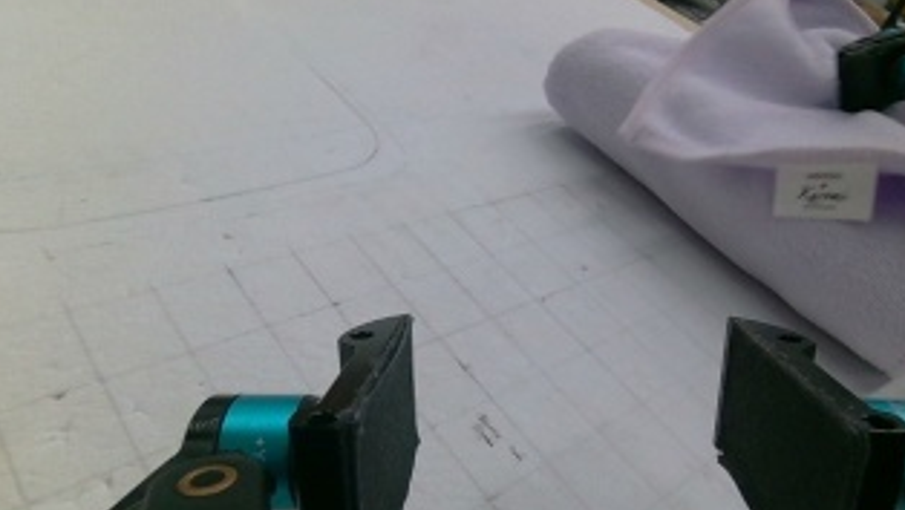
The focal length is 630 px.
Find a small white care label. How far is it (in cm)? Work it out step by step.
Pixel: (822, 191)
Opposite edges: (825, 165), (825, 217)
Size in pixels = 217 − 165 = 52 px
Actual size ≈ 1.7 cm
Distance = focal length × actual size ÷ size in pixels = 630 × 1.7 ÷ 52 = 20.6 cm
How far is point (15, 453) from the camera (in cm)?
12.4
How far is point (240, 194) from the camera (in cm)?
19.8
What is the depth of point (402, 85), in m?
0.281
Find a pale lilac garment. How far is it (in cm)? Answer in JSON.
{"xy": [704, 110], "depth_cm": 23.5}
